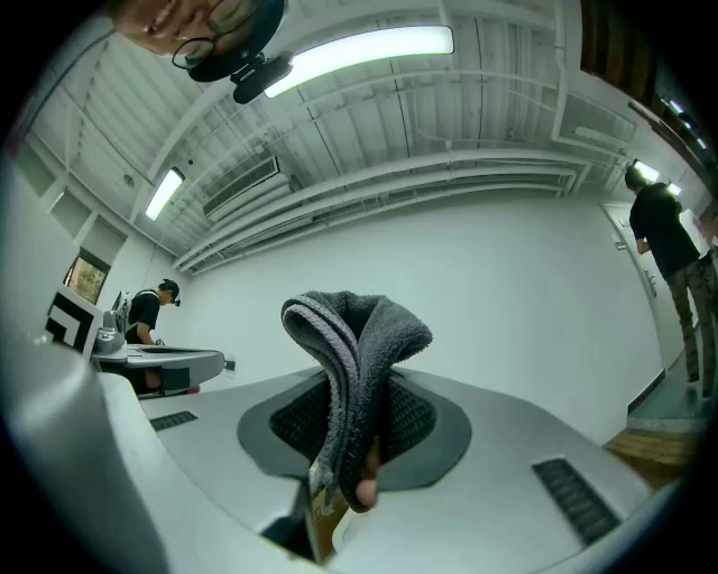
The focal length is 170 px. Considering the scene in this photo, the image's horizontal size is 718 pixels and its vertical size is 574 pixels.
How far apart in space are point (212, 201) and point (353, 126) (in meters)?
1.69

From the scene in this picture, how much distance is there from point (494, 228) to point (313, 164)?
1755 millimetres

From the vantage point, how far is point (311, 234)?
1.82 metres

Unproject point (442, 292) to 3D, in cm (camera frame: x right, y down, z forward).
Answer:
(58.2, 6.2, 112.3)

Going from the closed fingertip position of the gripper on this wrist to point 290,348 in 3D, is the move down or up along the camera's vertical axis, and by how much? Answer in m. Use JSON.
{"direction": "down", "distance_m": 0.482}

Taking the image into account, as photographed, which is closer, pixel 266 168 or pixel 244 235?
pixel 266 168

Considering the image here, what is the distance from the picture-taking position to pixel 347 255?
5.025ft

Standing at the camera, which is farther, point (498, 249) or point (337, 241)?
point (337, 241)

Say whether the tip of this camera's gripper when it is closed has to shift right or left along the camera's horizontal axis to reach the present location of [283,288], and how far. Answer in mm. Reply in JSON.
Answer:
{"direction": "left", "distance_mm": 760}

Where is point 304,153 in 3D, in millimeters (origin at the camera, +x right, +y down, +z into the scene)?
(-517, -1213, 1300)

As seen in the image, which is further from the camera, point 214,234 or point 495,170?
point 214,234

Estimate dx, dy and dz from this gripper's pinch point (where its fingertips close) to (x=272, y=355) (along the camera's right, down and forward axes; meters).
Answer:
(-0.755, 0.576, 1.192)

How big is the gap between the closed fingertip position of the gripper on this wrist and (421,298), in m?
1.13

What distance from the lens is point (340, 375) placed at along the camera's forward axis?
0.08 m

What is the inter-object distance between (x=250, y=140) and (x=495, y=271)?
2314 millimetres

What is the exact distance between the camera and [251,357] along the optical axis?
1.35 m

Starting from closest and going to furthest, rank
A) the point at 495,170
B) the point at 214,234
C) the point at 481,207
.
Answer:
1. the point at 495,170
2. the point at 481,207
3. the point at 214,234

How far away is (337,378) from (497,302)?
1289 mm

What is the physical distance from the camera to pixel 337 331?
0.09 meters

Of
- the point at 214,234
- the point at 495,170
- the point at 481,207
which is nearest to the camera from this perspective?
the point at 495,170

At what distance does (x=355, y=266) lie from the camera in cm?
145.0

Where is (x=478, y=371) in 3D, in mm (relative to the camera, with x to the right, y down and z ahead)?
(711, 532, 826)

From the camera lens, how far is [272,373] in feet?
4.01

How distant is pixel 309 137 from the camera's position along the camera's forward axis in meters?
1.17

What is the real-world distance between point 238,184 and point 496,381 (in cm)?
260.0

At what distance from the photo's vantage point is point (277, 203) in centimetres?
140.8

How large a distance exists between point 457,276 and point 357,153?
138.0 centimetres
